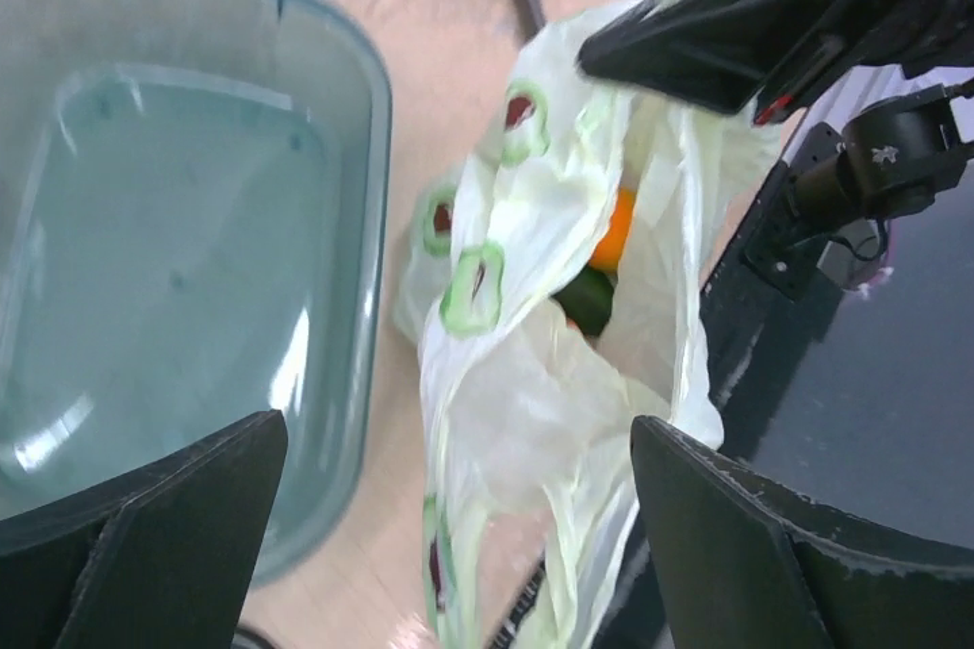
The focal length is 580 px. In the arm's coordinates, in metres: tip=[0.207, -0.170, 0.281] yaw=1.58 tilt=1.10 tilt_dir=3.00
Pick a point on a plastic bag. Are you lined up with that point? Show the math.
Plastic bag: at (535, 398)
Going straight down, the gripper lands at: (414, 435)
Gap right in the picture ≈ 0.072 m
Gap up in the picture ≈ 0.023 m
Picture right, in the arm's axes = (cos(yaw), sin(yaw)) = (cos(1.58), sin(1.58)) = (-0.009, 1.000)
Picture up, in the arm's axes = (-sin(yaw), cos(yaw)) = (-1.000, -0.009)
Move = gap right * picture right + gap up * picture up = 0.072 * (-0.009, 1.000) + 0.023 * (-1.000, -0.009) = (-0.024, 0.072) m
Goal = tip + move = (0.207, -0.170) + (-0.024, 0.072) = (0.183, -0.098) m
Distance to move = sqrt((-0.024)^2 + 0.072^2) = 0.076 m
Lined up (within 0.02 m)? 0.076 >= 0.02, so no
